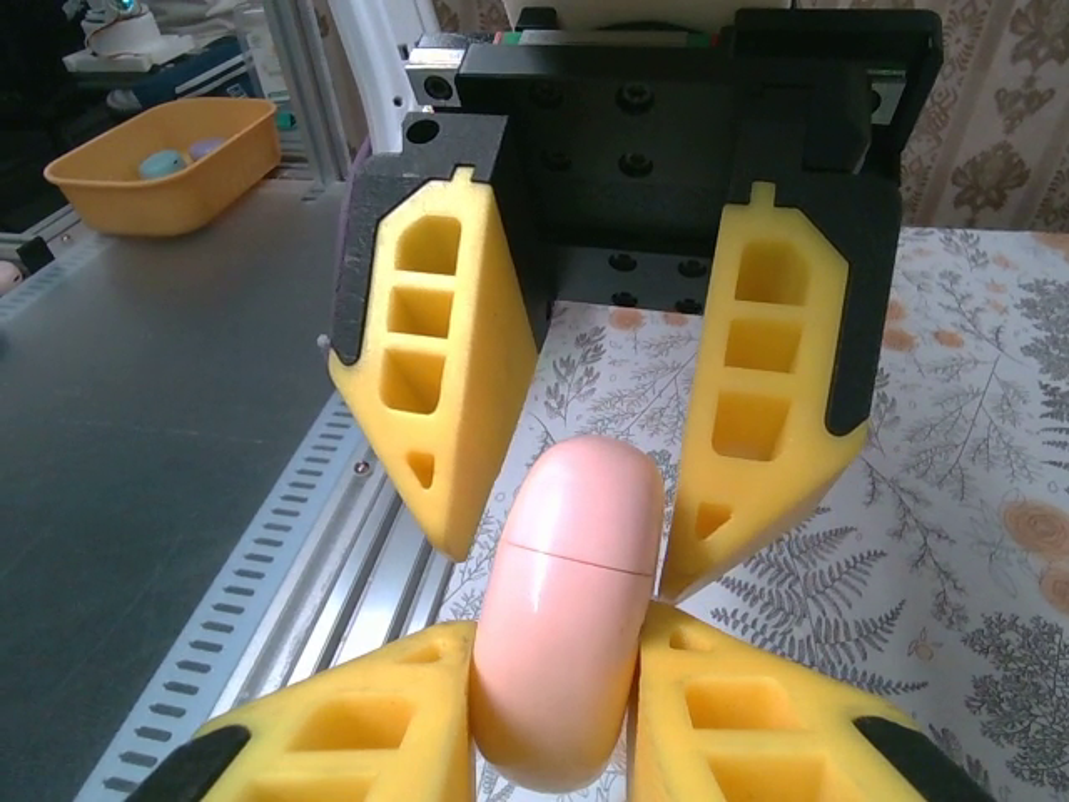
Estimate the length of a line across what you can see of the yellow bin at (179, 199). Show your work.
True size: about 23.5 cm
Edges: (82, 217), (275, 114)
Size in pixels = sqrt((275 - 82)^2 + (217 - 114)^2) = 219 px
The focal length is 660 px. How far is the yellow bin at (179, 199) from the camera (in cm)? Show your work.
Distance from the camera = focal length * true size / size in pixels = 660 * 23.5 / 219 = 70.8 cm
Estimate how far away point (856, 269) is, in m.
0.096
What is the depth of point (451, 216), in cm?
10.9
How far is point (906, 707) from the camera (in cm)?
29.4
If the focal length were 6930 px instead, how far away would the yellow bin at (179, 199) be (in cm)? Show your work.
Distance from the camera = focal length * true size / size in pixels = 6930 * 23.5 / 219 = 743.6 cm
